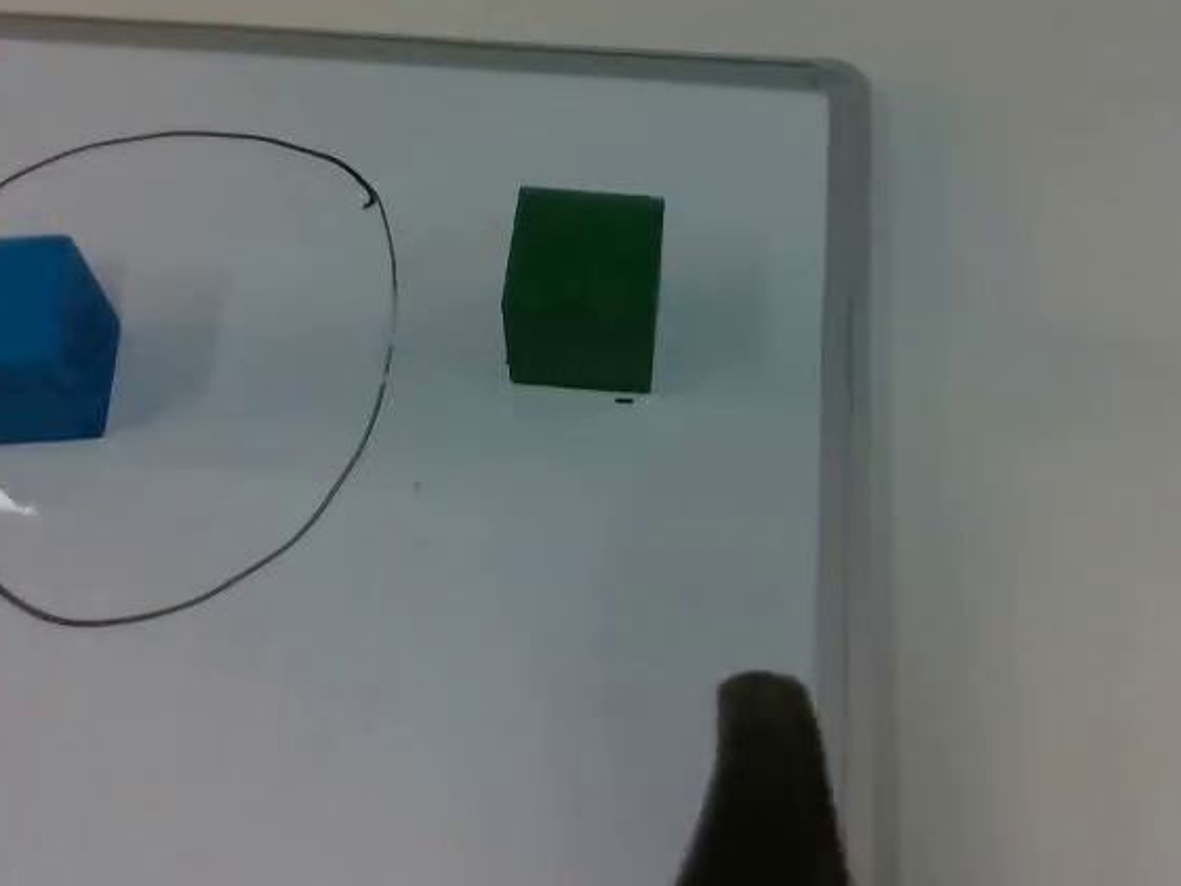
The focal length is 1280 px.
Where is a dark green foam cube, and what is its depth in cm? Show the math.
Location: (588, 289)
Endpoints: (574, 388), (589, 191)
Apparent size = √((589 - 574)² + (388 - 191)²) = 198 px
True size ≈ 6.9 cm
Depth = focal length · true size / apparent size = 1280 · 6.9 / 198 = 44.6 cm
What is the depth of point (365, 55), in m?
0.542
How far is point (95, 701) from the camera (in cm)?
39.7
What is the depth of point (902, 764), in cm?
38.7
